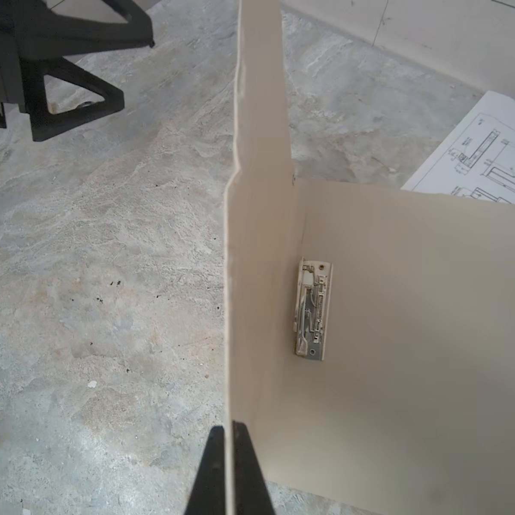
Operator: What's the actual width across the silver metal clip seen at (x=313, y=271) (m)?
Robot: 0.028 m
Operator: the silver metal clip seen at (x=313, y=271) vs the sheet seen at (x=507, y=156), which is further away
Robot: The sheet
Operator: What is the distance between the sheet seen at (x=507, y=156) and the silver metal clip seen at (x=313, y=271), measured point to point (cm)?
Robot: 30.9 cm
